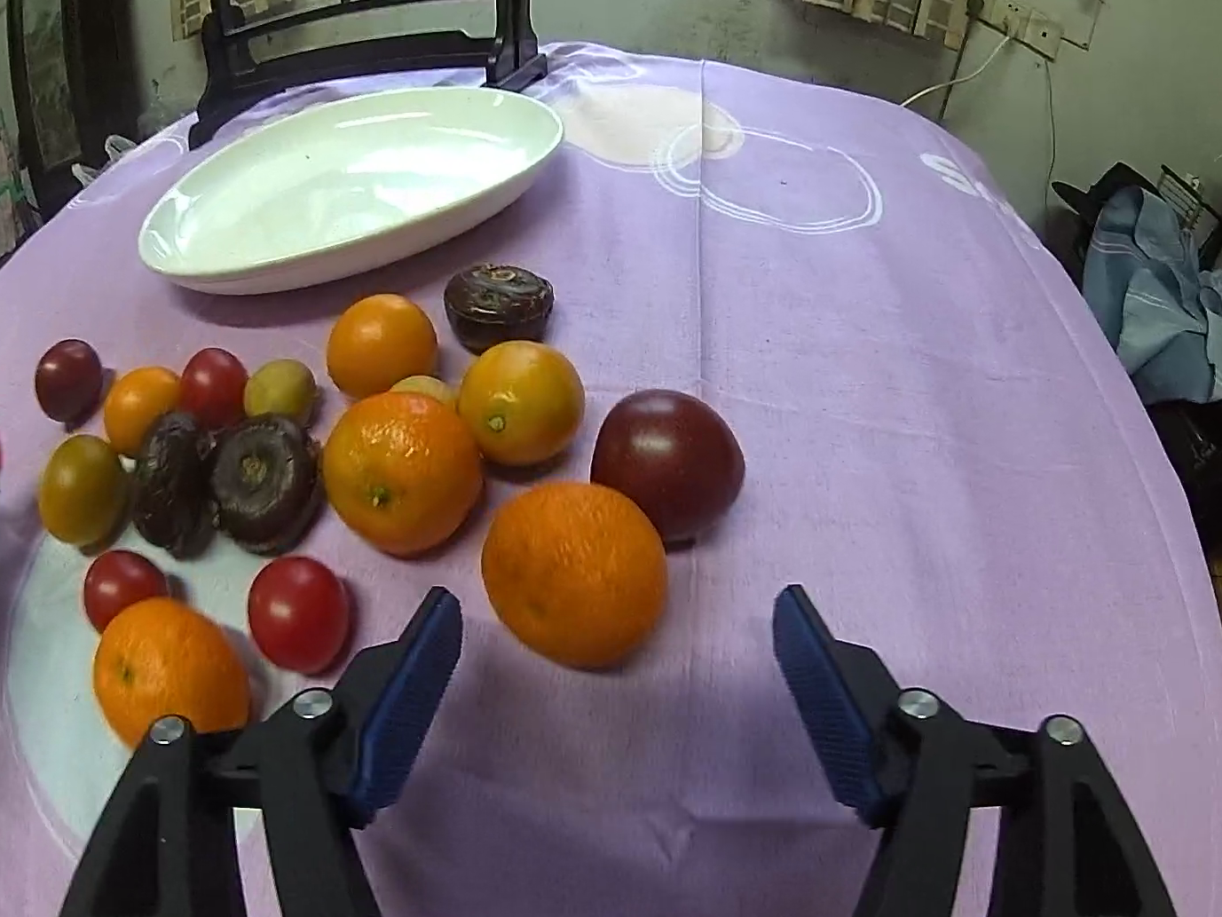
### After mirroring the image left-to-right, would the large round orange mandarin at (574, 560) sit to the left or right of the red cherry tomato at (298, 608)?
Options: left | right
left

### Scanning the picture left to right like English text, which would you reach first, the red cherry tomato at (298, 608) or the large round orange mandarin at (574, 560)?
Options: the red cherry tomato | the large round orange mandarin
the red cherry tomato

